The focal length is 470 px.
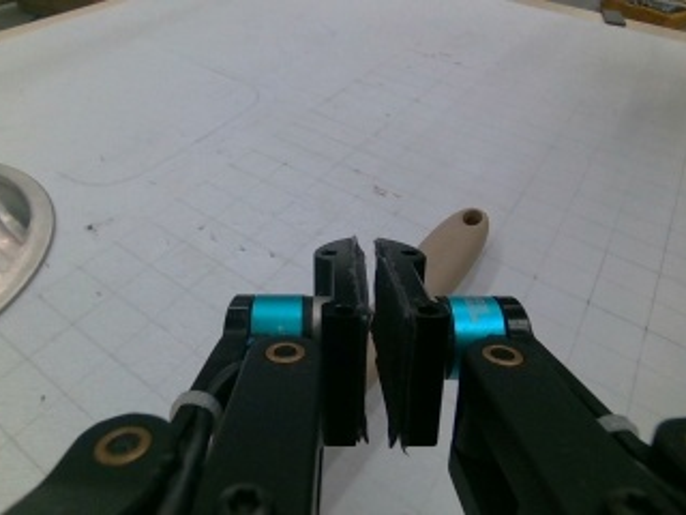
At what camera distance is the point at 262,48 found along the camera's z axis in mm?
374

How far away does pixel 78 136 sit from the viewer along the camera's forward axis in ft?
0.880

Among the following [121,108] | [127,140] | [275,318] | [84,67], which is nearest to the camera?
[275,318]

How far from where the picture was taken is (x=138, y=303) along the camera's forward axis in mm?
187

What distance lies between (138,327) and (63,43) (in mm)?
300

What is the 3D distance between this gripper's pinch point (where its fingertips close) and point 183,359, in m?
0.091

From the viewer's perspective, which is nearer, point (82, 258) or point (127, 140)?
point (82, 258)

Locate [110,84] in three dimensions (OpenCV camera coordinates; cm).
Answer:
(-16.2, -12.0, 31.5)

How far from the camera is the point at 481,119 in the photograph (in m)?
0.317

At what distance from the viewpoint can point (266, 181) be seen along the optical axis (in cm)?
25.0

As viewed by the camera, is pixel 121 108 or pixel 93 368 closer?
pixel 93 368

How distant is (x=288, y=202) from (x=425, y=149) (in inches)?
3.85

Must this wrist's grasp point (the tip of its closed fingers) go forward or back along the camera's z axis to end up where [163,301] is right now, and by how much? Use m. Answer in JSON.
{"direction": "forward", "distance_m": 0.075}

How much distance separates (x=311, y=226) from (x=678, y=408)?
0.537ft

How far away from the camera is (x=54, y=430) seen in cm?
14.8

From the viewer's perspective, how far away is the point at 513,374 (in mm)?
62

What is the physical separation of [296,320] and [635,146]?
0.315 m

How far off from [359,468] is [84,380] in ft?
0.332

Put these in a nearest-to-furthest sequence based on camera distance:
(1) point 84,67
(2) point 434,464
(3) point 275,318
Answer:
(3) point 275,318 < (2) point 434,464 < (1) point 84,67

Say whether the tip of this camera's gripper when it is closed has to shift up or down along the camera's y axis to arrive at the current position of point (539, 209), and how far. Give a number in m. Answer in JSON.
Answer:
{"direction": "up", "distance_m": 0.033}

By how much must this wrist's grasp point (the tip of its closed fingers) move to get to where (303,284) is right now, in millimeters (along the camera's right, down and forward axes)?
(-21, 4, 87)

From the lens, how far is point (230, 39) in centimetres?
38.1

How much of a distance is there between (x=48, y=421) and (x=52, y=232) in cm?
9.8

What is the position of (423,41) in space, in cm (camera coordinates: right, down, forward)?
(6.9, -18.7, 40.6)

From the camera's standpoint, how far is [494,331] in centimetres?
7.6

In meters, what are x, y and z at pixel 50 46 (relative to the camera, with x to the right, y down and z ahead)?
(-0.231, -0.167, 0.353)

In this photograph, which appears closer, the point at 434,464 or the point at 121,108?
the point at 434,464
